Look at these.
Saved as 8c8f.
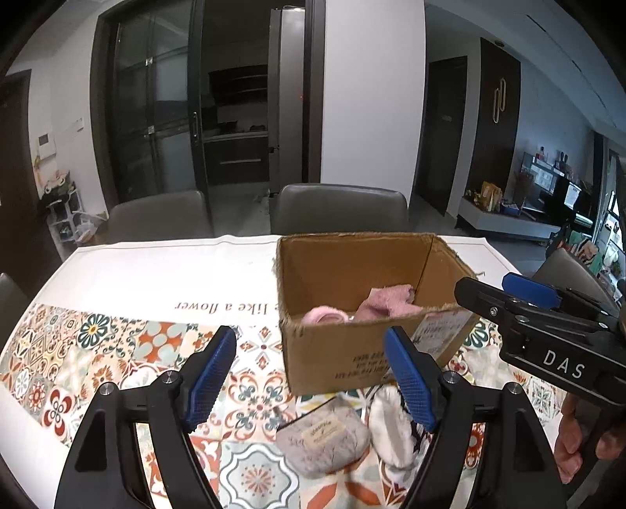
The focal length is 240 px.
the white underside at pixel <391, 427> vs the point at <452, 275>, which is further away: point at <452, 275>
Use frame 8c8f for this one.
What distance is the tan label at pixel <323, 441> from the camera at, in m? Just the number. 0.214
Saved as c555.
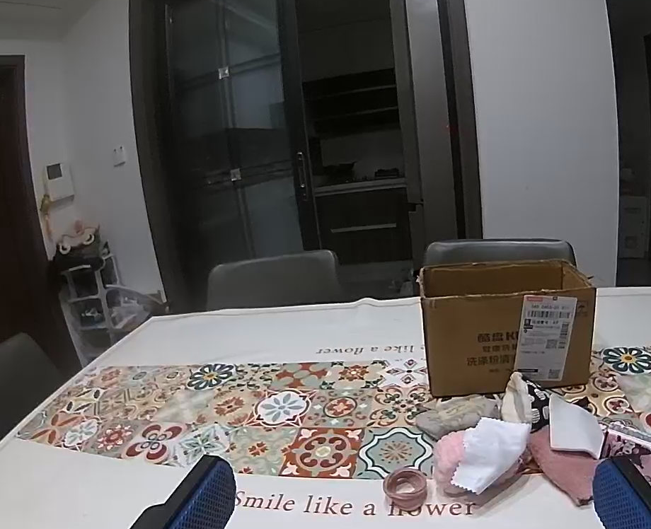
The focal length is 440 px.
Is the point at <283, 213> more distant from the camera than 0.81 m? Yep.
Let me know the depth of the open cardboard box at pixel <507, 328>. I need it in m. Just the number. 0.521
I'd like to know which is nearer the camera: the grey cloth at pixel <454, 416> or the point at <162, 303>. grey cloth at pixel <454, 416>
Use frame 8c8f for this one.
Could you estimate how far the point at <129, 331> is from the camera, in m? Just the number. 0.336
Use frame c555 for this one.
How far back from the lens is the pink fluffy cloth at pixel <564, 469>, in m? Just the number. 0.363
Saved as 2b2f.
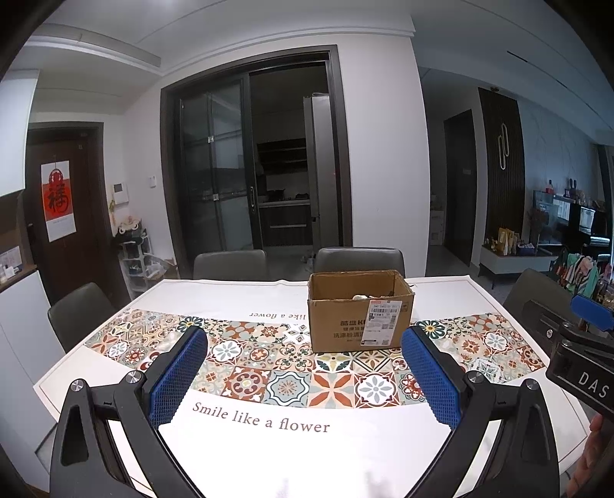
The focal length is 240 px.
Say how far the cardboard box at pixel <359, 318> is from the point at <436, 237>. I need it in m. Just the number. 3.644
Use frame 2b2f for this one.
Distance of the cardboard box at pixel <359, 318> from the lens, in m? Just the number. 0.493
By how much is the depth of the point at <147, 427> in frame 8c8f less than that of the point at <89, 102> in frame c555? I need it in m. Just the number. 1.810
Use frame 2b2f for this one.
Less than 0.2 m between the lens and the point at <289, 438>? Nope.
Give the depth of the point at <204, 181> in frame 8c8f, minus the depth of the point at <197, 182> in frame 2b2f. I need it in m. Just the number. -0.449
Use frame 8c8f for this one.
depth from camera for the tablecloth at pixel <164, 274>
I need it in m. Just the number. 0.473
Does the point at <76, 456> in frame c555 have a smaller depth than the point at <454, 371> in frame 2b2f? Nope.
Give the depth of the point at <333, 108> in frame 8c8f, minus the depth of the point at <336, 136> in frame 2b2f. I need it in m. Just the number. -0.398
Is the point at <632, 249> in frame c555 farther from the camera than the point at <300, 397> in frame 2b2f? Yep.
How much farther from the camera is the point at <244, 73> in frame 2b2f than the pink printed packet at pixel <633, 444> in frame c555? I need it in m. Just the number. 1.104
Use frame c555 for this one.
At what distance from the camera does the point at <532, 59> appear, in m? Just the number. 1.443
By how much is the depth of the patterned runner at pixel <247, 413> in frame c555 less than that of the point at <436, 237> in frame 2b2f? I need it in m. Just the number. 2.838
